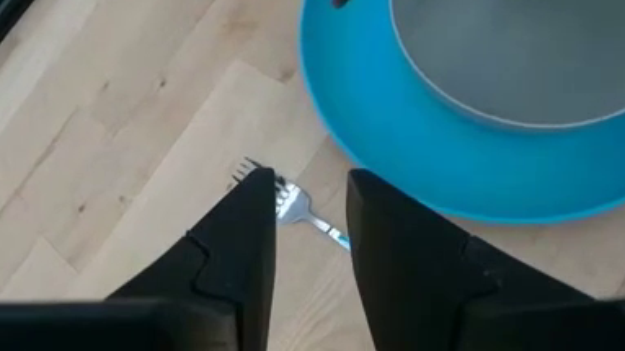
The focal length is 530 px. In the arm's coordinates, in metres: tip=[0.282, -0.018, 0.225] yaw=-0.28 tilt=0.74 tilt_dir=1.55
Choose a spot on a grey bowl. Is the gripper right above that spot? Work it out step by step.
Grey bowl: at (549, 12)
Going straight down, the gripper lands at: (372, 266)
Error right in the image ≈ 0.124 m
Error up in the image ≈ 0.152 m
Image right, in the arm's axes = (cos(yaw), sin(yaw)) = (cos(-0.28), sin(-0.28)) = (0.961, -0.276)
Image up, in the arm's axes = (-sin(yaw), cos(yaw)) = (0.276, 0.961)
Move = error right × image right + error up × image up = 0.124 × (0.961, -0.276) + 0.152 × (0.276, 0.961) = (0.161, 0.112) m
New position = tip + move = (0.282, -0.018) + (0.161, 0.112) = (0.443, 0.094) m
Distance to move = √(0.161² + 0.112²) = 0.196 m
Lined up (within 0.02 m)? 0.196 ≥ 0.02, so no
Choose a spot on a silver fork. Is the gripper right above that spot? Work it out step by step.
Silver fork: at (291, 203)
Going straight down, the gripper lands at: (372, 266)
Error right in the image ≈ -0.050 m
Error up in the image ≈ 0.041 m
Image right, in the arm's axes = (cos(yaw), sin(yaw)) = (cos(-0.28), sin(-0.28)) = (0.961, -0.276)
Image up, in the arm's axes = (-sin(yaw), cos(yaw)) = (0.276, 0.961)
Move = error right × image right + error up × image up = -0.050 × (0.961, -0.276) + 0.041 × (0.276, 0.961) = (-0.037, 0.053) m
New position = tip + move = (0.282, -0.018) + (-0.037, 0.053) = (0.245, 0.035) m
Distance to move = √((-0.037)² + 0.053²) = 0.065 m
Lined up (within 0.02 m)? 0.065 ≥ 0.02, so no
